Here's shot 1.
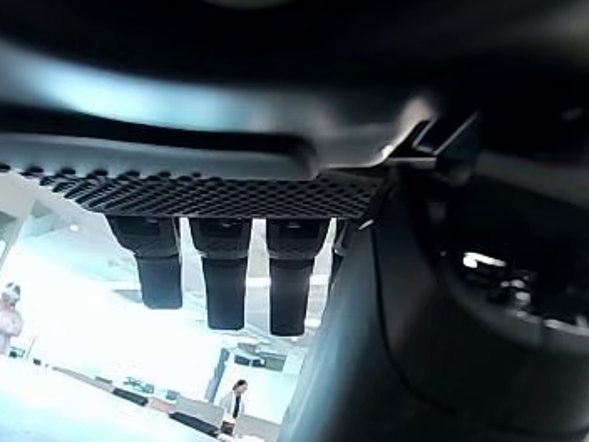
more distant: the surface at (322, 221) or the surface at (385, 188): The surface at (322, 221).
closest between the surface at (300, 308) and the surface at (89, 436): The surface at (89, 436).
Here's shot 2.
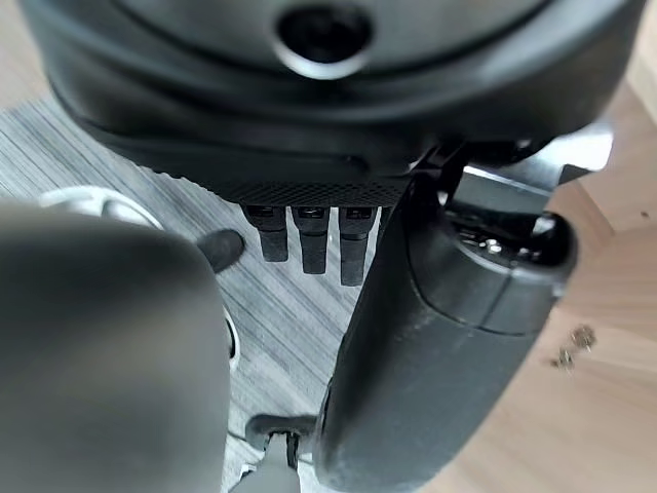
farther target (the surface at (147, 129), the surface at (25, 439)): The surface at (25, 439).
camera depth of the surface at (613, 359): 36 centimetres.
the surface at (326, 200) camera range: 9 centimetres.
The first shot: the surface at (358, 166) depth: 7 centimetres.
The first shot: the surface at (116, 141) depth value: 6 centimetres.
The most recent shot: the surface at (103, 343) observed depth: 7 centimetres.
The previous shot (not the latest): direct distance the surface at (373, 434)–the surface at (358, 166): 3 centimetres.
